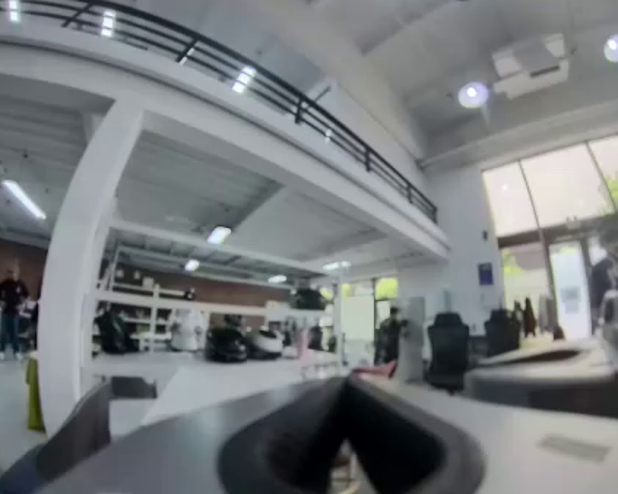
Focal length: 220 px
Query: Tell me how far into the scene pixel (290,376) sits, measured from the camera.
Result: 1.3 m.
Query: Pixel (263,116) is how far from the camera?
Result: 1.8 m.
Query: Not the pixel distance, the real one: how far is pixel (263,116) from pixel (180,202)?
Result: 2.0 m.
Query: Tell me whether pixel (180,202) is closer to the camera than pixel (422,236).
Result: Yes.
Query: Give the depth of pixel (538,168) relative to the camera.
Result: 2.9 m.
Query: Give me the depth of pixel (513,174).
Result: 3.4 m.
